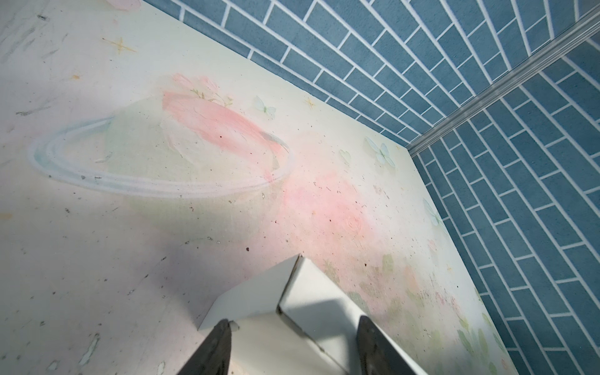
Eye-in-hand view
Verify: pixel (349, 362) has smaller depth from the camera than pixel (317, 149). Return a boolean.
Answer:
True
I want the one farther from the camera, pixel (83, 311) or pixel (480, 139).
Answer:
Pixel (480, 139)
How far is pixel (203, 37) from where the picture was taken?
Answer:
Around 35.4cm
depth of pixel (112, 242)
Answer:
Around 16.9cm
